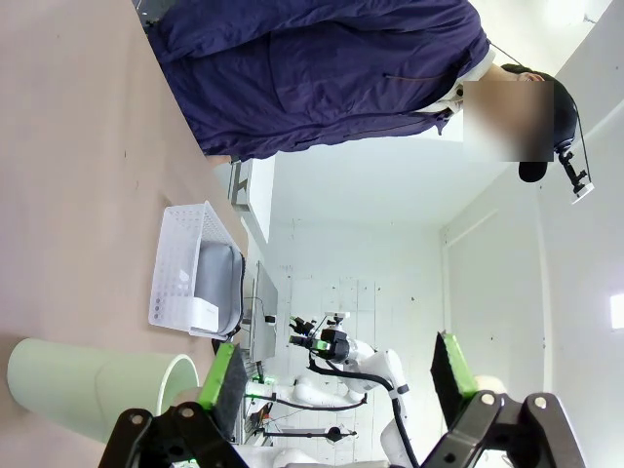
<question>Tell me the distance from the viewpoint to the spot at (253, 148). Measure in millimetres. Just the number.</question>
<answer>819</answer>
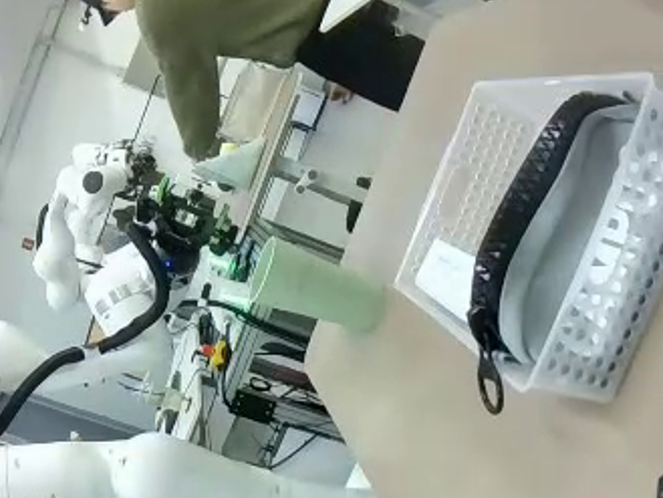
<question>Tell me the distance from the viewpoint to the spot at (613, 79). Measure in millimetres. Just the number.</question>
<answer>445</answer>
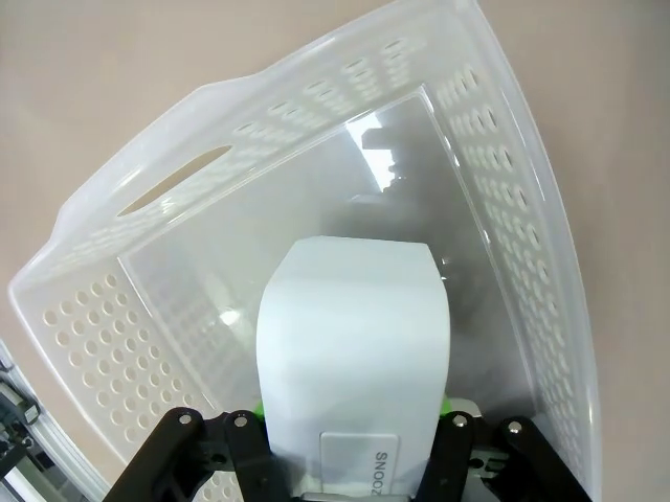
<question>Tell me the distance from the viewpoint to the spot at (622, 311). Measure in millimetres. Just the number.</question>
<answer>147</answer>
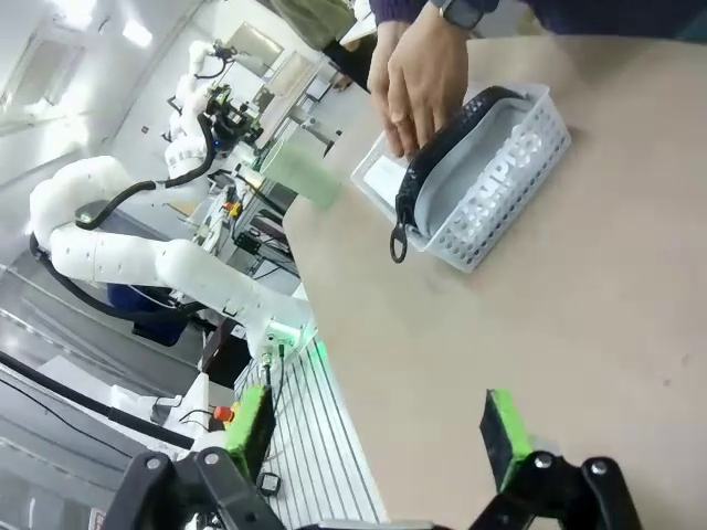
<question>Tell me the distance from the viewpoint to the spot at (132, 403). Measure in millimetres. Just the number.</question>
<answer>1085</answer>
